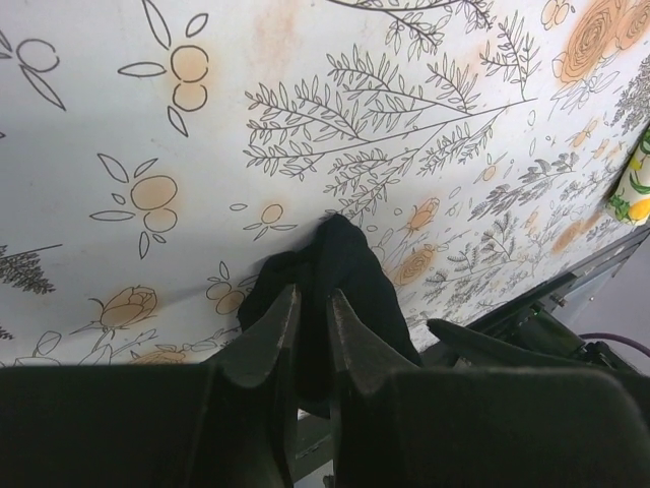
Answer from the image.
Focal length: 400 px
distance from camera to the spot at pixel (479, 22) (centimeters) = 14.3
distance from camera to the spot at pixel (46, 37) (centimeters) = 8.0
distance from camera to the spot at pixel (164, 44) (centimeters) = 9.2
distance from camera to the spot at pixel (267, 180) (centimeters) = 13.3
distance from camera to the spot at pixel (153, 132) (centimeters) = 10.3
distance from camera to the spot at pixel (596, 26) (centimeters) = 18.7
